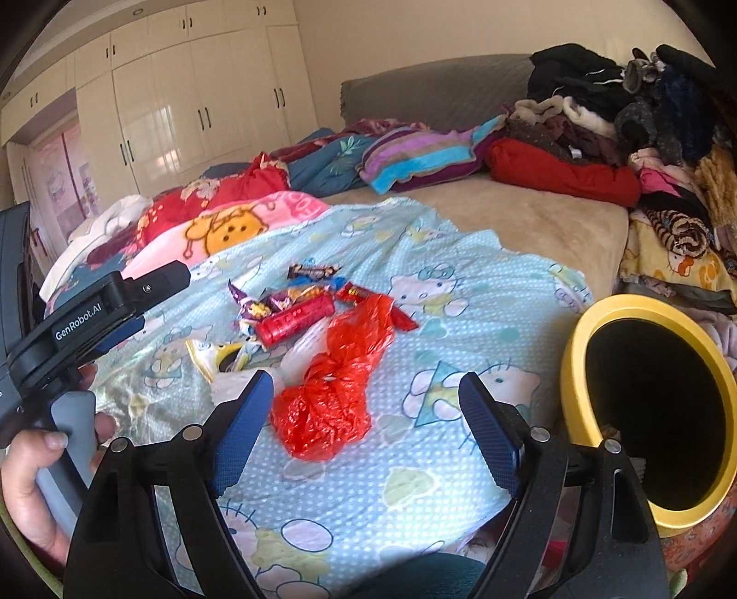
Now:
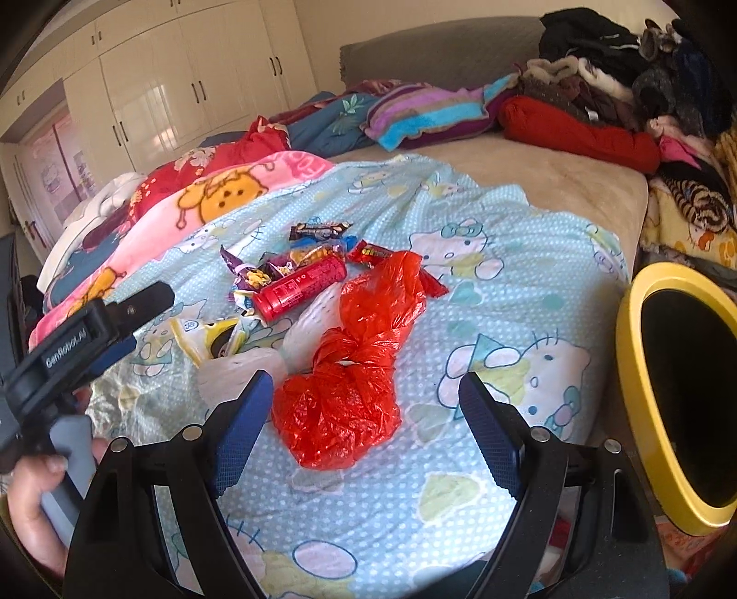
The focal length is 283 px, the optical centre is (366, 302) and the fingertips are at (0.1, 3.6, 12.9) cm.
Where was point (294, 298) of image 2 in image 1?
[290, 329]
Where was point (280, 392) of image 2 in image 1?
[279, 398]
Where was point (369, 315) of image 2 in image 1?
[349, 344]
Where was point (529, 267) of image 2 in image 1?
[491, 306]
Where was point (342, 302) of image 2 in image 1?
[329, 333]
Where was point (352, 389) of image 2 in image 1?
[333, 397]
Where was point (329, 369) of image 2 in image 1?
[316, 383]
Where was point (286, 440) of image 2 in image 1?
[281, 436]
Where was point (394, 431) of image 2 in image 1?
[366, 433]
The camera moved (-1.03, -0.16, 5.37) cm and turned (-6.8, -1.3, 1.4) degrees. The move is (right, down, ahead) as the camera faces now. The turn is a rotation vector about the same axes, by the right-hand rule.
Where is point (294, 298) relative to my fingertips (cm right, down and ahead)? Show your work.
Match in image 1: (290, 329)
Lens distortion: small
Without the rotation = (290, 329) rotated by (6.8, 1.3, -1.4) degrees = (297, 297)
Disparity in x = 297 - 294 = 3 px, too small to triangulate
Depth by eye ≈ 25.2 cm
Right of the camera ≈ -6.6 cm
Down from the camera ≈ -0.4 cm
Offset = (right, down, depth) - fingertips = (-6.6, -0.4, 25.2) - (0.1, 3.6, 12.9) = (-6.7, -4.0, 12.3) cm
Is that point where the fingertips would close? no
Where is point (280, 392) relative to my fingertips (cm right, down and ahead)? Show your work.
Match in image 1: (279, 398)
Lens distortion: too large to triangulate
Depth by eye ≈ 15.0 cm
Right of the camera ≈ -4.9 cm
Down from the camera ≈ 5.1 cm
Offset = (right, down, depth) - fingertips = (-4.9, 5.1, 15.0) - (0.1, 3.6, 12.9) = (-5.0, 1.5, 2.1) cm
Is that point where the fingertips would close? no
